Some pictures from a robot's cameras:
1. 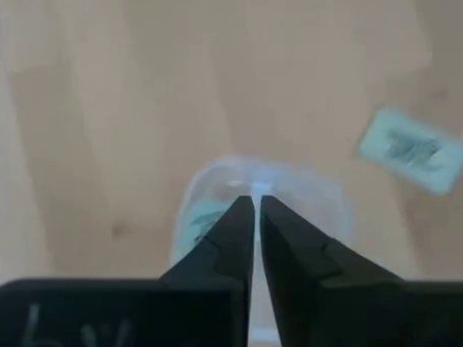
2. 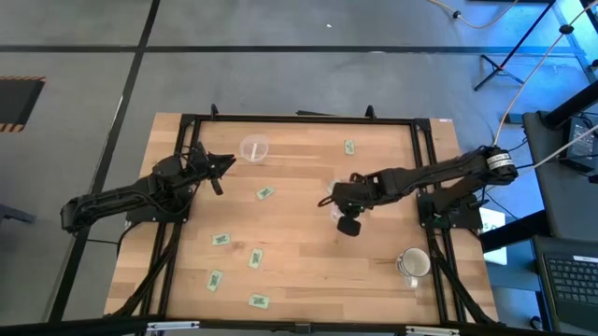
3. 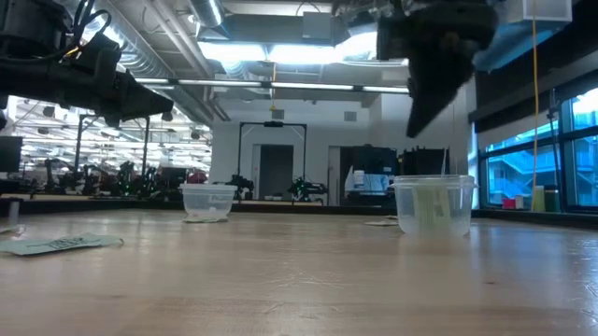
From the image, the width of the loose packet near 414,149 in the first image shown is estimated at 4 centimetres.
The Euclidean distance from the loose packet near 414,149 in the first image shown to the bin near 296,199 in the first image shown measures 9 centimetres.
